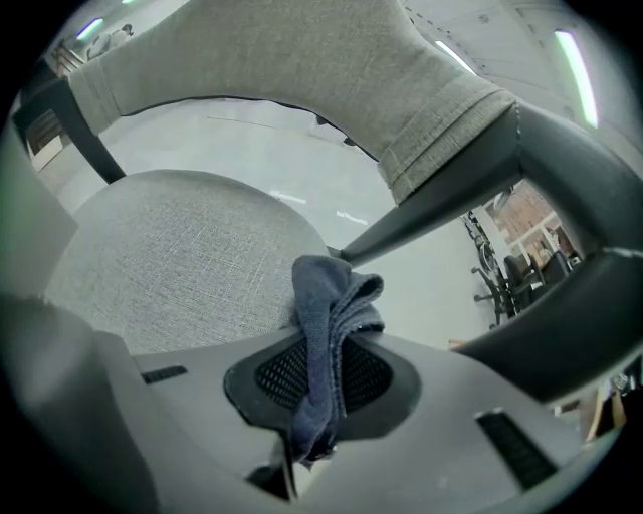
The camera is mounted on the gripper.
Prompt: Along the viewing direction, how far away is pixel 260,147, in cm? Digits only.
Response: 107.7

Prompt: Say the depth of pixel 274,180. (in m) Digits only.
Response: 0.913

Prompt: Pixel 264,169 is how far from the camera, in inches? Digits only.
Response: 37.1

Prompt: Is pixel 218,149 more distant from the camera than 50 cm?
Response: Yes.

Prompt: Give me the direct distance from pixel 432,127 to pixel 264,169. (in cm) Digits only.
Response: 112.5

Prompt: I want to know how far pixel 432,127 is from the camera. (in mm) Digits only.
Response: 74

